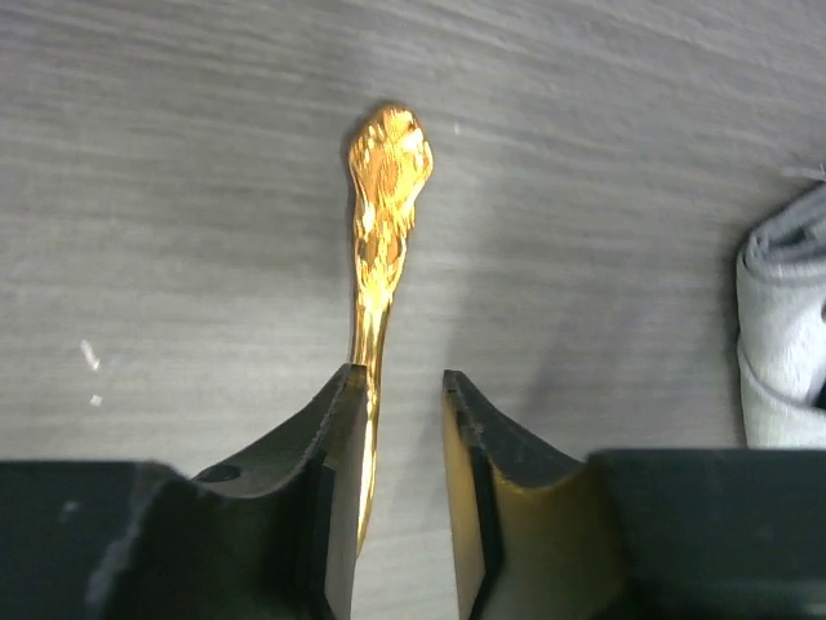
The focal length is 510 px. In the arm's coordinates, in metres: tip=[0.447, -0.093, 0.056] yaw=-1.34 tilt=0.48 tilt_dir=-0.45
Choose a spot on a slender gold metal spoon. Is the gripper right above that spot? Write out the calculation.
Slender gold metal spoon: pixel (391, 158)
Spot straight below the gripper: (371, 317)
Offset right in the picture ≈ 0.007 m
Offset up in the picture ≈ 0.056 m
Picture right, in the arm's axes = (cos(yaw), sin(yaw)) = (cos(-1.34), sin(-1.34)) = (0.229, -0.973)
Picture up, in the arm's axes = (-sin(yaw), cos(yaw)) = (0.973, 0.229)
Move = offset right * picture right + offset up * picture up = 0.007 * (0.229, -0.973) + 0.056 * (0.973, 0.229) = (0.056, 0.006) m
New position = tip + move = (0.447, -0.093) + (0.056, 0.006) = (0.503, -0.087) m
Distance to move = sqrt(0.056^2 + 0.006^2) = 0.056 m
Lined up (within 0.02 m)? 0.056 >= 0.02, so no
